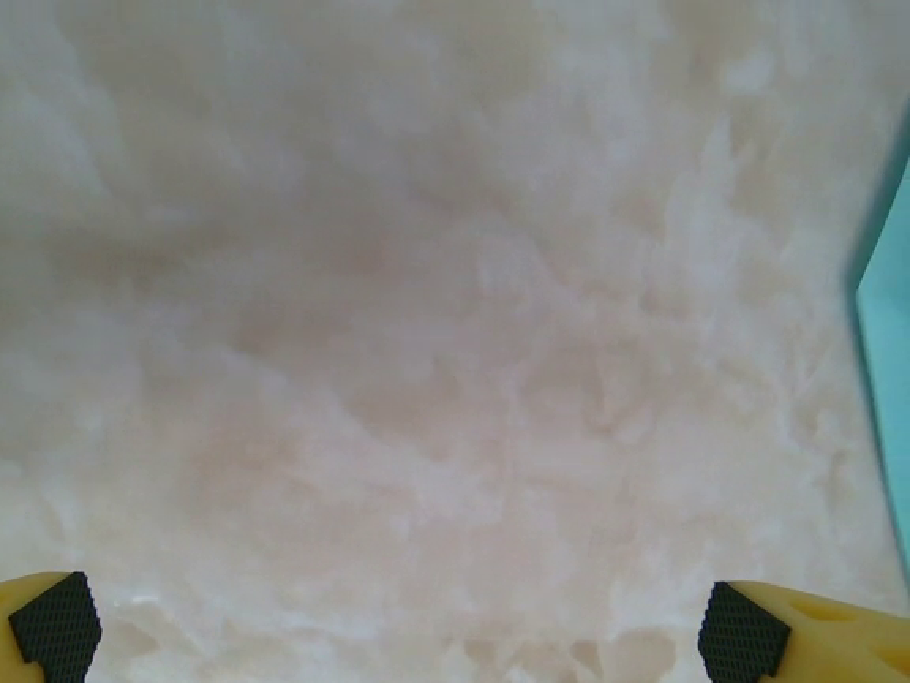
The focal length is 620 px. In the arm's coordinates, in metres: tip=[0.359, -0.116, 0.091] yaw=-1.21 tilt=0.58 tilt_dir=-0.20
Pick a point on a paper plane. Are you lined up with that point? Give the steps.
Paper plane: at (890, 408)
Spot straight below the gripper: (302, 516)
Offset right in the picture ~ 0.220 m
Offset up in the picture ~ 0.029 m
Picture right, in the arm's axes = (cos(yaw), sin(yaw)) = (cos(-1.21), sin(-1.21)) = (0.353, -0.936)
Picture up, in the arm's axes = (-sin(yaw), cos(yaw)) = (0.936, 0.353)
Move = offset right * picture right + offset up * picture up = 0.220 * (0.353, -0.936) + 0.029 * (0.936, 0.353) = (0.105, -0.196) m
Target = tip + move = (0.359, -0.116) + (0.105, -0.196) = (0.464, -0.312) m
Distance to move = sqrt(0.105**2 + (-0.196)**2) = 0.222 m
Lined up (within 0.02 m)? 0.222 >= 0.02, so no
